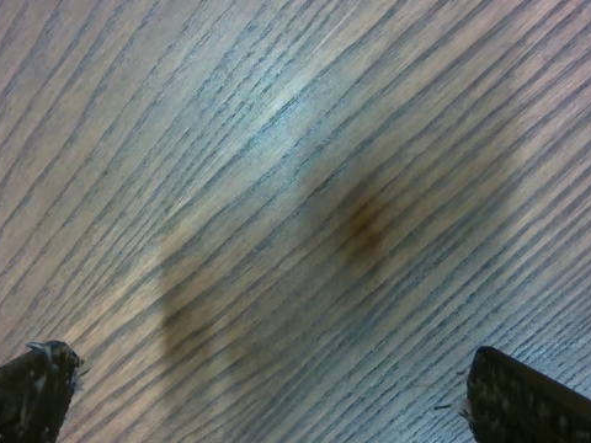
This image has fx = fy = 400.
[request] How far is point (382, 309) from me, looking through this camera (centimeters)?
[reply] 13.8 cm
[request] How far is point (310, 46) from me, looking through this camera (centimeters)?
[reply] 12.9 cm
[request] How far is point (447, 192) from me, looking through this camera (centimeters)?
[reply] 13.1 cm
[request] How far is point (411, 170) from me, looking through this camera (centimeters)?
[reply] 13.1 cm
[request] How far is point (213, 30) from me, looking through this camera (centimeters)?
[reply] 13.2 cm
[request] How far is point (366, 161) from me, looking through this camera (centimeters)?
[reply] 13.2 cm
